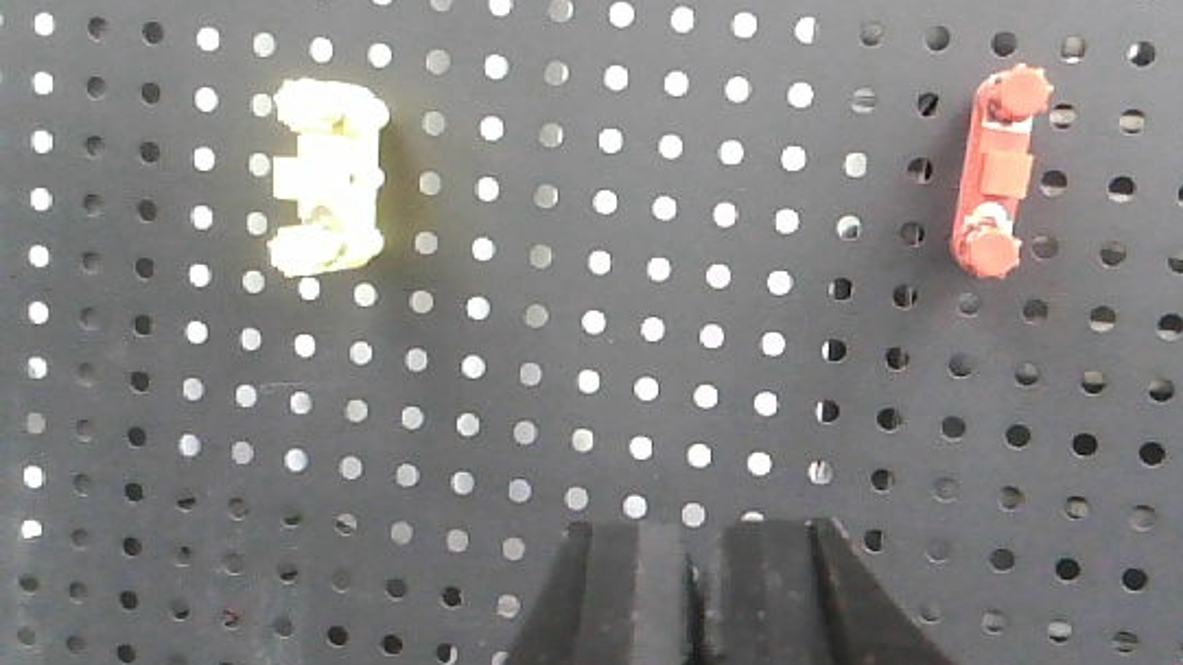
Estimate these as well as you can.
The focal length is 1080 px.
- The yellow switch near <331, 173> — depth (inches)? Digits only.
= 10.8
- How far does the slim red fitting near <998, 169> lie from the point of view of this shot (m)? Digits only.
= 0.254
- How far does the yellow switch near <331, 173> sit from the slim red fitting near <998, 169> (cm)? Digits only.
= 16.4
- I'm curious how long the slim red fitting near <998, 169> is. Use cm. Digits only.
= 4.9
